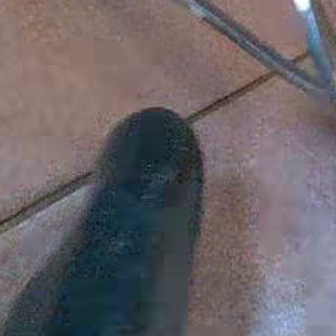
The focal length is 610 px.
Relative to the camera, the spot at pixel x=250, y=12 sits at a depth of seventeen centimetres.
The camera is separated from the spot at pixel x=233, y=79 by fifteen centimetres.
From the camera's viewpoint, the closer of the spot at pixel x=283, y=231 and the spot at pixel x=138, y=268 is the spot at pixel x=138, y=268.
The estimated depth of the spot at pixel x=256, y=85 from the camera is sixteen centimetres.
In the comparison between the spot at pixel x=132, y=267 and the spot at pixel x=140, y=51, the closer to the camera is the spot at pixel x=132, y=267.
